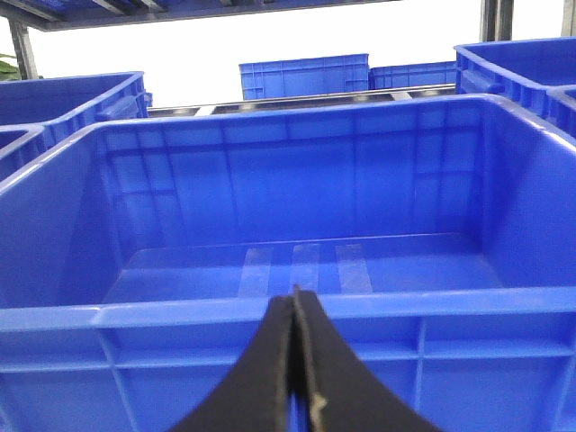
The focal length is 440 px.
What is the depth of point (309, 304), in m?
0.104
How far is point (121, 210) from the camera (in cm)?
50.9
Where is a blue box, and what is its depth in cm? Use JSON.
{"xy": [425, 74], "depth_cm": 183.0}
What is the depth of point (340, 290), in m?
0.456
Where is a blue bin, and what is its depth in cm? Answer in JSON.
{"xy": [340, 74], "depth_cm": 150.3}
